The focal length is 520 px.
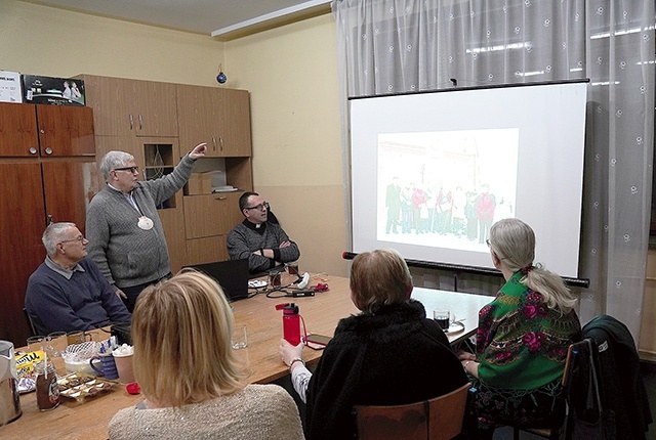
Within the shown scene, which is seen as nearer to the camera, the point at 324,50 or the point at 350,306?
the point at 350,306

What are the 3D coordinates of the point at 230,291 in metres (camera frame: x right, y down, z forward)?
(-0.54, 0.39, 2.85)

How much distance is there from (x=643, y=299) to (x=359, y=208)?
2.09m

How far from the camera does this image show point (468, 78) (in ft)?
12.0

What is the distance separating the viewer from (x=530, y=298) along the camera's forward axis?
195 centimetres

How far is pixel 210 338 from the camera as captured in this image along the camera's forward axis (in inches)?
47.4

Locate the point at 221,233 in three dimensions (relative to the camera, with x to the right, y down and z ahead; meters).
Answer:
(-1.04, 0.14, 5.09)

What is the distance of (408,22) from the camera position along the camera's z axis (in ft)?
12.9

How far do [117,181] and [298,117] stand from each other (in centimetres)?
208

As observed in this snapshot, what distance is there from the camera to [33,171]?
3.65 meters

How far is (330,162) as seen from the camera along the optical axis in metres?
4.71

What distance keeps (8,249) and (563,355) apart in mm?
3506

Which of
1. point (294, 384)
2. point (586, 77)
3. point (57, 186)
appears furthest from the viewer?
point (57, 186)

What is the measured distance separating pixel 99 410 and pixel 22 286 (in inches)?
100

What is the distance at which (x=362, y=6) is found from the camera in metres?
4.16

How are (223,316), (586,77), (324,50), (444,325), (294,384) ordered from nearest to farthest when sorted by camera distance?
(223,316) < (294,384) < (444,325) < (586,77) < (324,50)

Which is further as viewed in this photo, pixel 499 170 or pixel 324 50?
pixel 324 50

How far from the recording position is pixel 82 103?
403 cm

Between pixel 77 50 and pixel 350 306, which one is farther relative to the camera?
pixel 77 50

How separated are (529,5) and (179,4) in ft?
9.12

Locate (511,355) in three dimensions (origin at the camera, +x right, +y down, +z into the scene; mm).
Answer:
(690, 509, 1939)

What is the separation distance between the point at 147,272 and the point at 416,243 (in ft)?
6.35

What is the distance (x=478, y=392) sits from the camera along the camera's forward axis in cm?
207
